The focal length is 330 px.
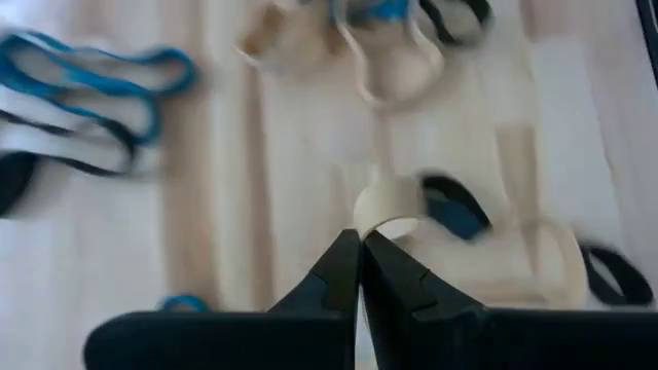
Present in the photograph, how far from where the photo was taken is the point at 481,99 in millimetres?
265

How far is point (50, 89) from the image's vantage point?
10.53 inches

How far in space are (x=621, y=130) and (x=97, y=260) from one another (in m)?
0.421

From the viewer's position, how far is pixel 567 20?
0.272 m

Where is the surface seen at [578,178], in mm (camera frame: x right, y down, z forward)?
(190, -7, 253)

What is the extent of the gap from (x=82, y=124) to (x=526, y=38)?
14.50 inches

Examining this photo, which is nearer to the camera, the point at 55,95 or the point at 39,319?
the point at 39,319

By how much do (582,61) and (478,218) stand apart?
0.169 m

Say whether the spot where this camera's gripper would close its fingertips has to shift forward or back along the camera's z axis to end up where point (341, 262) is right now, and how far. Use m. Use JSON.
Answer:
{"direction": "back", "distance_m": 0.030}

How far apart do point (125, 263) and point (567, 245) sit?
1.081 feet

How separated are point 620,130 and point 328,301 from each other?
1.009 ft

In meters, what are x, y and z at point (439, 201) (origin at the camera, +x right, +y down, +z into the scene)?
(0.074, 0.010, 0.228)

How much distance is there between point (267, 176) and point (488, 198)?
17.1 cm

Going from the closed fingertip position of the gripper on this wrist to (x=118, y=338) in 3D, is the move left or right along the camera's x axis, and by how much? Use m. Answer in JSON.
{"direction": "left", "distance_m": 0.033}

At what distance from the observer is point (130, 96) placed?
270 mm

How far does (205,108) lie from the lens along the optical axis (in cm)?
27.0

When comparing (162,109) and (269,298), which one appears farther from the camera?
(162,109)

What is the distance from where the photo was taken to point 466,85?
0.266 meters

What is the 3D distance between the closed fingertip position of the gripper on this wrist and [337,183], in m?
0.151

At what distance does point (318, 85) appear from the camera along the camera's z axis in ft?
0.886

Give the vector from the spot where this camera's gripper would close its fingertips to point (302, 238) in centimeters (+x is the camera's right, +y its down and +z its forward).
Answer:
(-3.2, 2.0, 14.4)

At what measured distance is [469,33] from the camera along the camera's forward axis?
0.895 ft

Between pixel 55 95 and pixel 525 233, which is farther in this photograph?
pixel 55 95

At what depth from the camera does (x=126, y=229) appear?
258mm

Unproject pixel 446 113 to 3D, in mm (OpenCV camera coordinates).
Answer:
(92, -59, 264)
